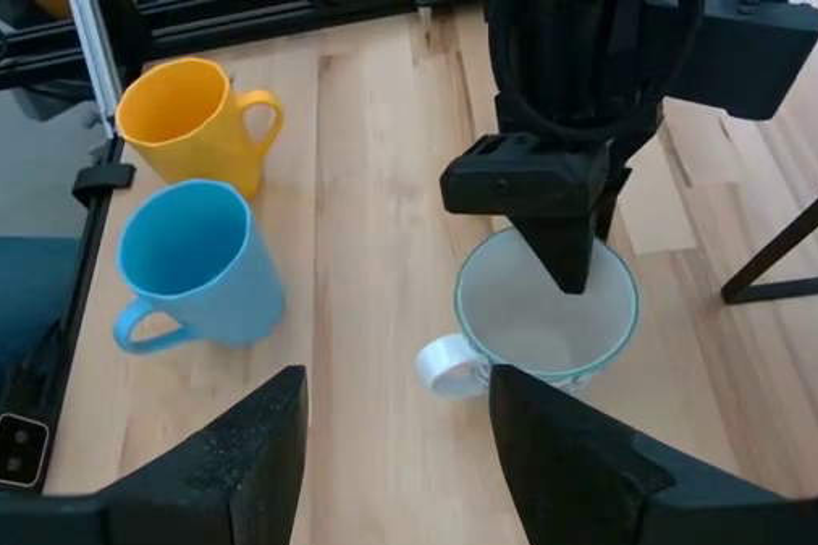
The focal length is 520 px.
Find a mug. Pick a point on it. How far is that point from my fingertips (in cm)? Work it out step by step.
Where the fingertips would meet: pixel (405, 385), depth ≈ 10.9 cm
Mug: pixel (550, 316), depth ≈ 29.2 cm
Ahead = object depth - fingertip depth = 29.2 - 10.9 = 18.3 cm
Right of the fingertips ≈ 9.9 cm
Down from the fingertips ≈ -0.8 cm
Straight-line distance = √(ahead² + right² + down²) = √(18.3² + 9.9² + (-0.8)²) = 20.8 cm
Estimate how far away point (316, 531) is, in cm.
32.2
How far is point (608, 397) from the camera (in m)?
0.327
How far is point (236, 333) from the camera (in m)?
0.370
